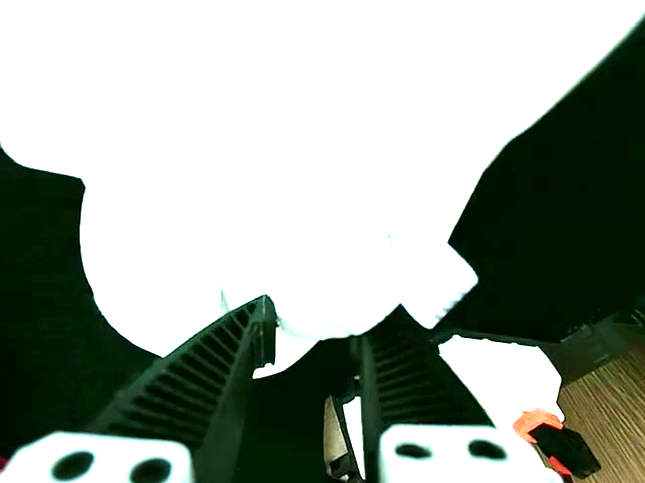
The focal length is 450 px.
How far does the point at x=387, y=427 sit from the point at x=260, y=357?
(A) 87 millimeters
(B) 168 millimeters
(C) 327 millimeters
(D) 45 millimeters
(D) 45 millimeters
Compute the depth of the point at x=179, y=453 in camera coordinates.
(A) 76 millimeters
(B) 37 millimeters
(A) 76 millimeters
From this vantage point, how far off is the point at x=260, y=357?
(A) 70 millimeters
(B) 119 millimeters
(B) 119 millimeters
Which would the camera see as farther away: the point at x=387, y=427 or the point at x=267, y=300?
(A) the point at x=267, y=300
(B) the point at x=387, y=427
(A) the point at x=267, y=300
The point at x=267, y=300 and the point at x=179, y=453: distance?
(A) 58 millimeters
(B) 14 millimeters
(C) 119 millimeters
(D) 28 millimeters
(A) 58 millimeters
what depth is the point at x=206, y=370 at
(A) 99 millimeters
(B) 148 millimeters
(A) 99 millimeters
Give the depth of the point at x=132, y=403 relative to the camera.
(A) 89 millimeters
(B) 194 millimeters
(A) 89 millimeters
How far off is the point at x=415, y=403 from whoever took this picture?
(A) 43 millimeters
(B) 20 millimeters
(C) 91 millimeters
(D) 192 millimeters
(C) 91 millimeters
